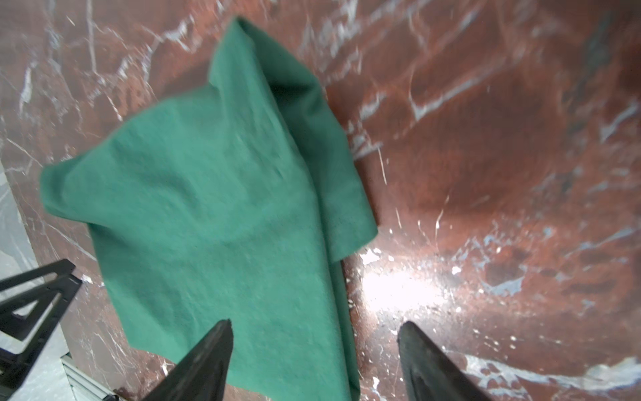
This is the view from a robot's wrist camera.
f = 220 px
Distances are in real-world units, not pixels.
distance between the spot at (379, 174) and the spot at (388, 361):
13.1 cm
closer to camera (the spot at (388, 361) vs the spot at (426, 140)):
the spot at (426, 140)
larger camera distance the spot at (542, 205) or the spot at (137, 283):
the spot at (137, 283)
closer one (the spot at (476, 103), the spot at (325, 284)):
the spot at (476, 103)
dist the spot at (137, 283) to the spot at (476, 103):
30.7 cm
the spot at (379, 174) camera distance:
14.4 cm
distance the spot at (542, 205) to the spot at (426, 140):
6.3 cm
